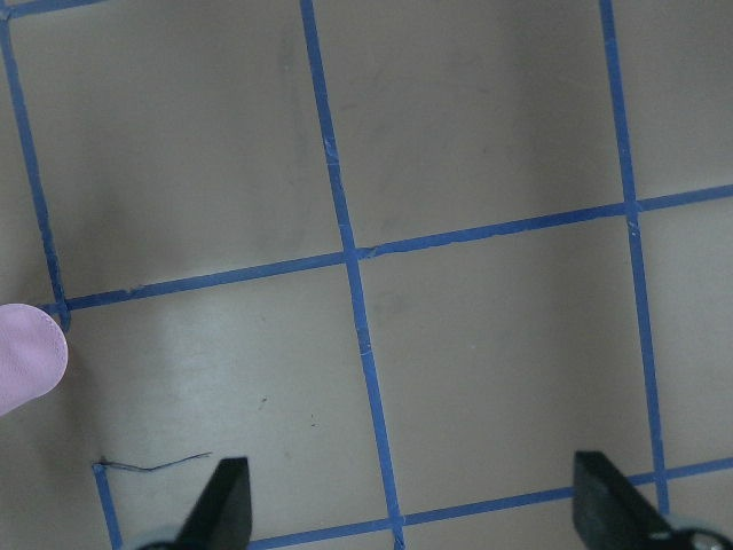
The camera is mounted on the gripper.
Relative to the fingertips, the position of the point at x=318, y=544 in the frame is lower.
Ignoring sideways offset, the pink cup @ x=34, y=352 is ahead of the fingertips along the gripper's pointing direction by 27.8 centimetres.
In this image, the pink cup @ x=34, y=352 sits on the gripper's left.
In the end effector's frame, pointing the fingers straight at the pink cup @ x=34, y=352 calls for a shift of 29.1 centimetres left and 3.8 centimetres down.
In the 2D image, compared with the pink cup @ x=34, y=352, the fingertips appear lower.
